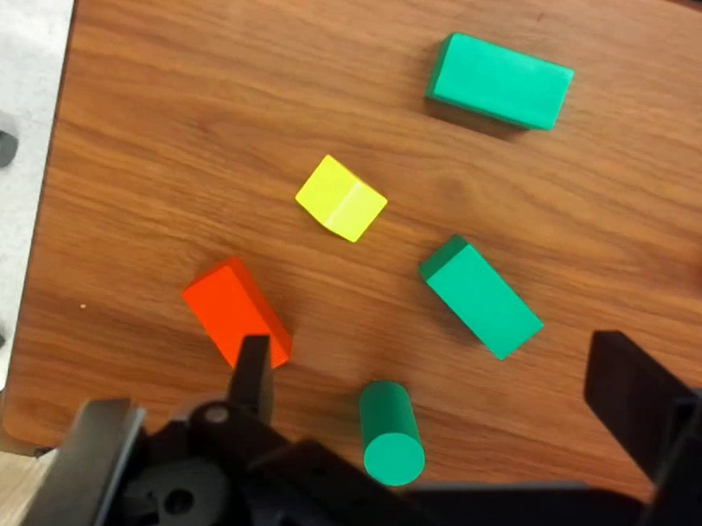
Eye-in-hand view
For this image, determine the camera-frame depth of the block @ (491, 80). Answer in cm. 28.2 centimetres
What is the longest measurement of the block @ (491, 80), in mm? 64 millimetres
